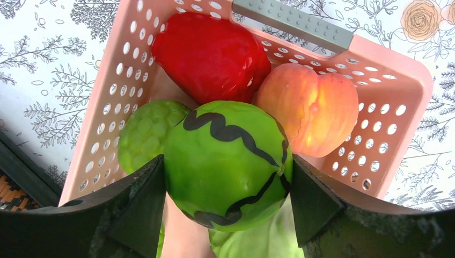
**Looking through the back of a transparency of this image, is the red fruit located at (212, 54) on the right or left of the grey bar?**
Right

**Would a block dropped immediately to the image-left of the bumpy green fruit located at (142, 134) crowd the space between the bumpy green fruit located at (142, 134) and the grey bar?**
No

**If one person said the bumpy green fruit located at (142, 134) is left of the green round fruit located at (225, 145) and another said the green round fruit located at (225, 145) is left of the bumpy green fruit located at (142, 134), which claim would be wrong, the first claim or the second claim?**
The second claim

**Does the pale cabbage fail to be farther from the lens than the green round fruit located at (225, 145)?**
No

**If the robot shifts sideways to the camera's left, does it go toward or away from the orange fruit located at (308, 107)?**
Away from

